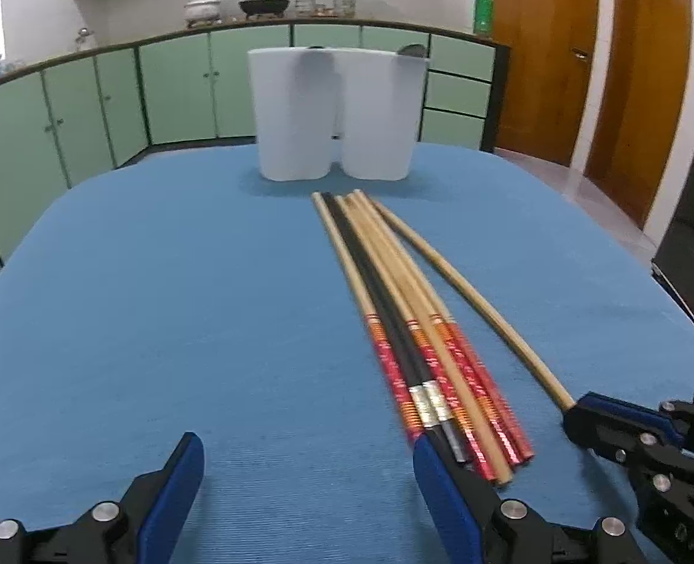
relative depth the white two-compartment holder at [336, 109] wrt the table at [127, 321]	13 cm
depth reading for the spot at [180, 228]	25 cm
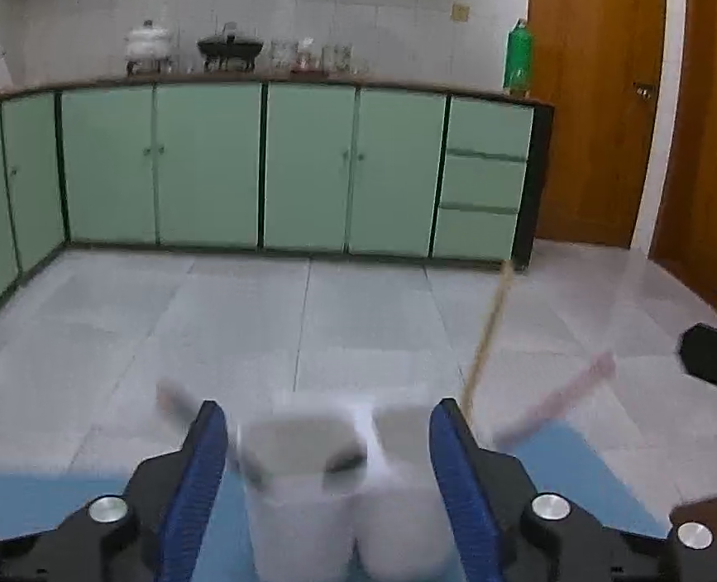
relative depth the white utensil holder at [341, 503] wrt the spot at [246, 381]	-110 cm
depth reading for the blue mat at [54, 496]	34 cm
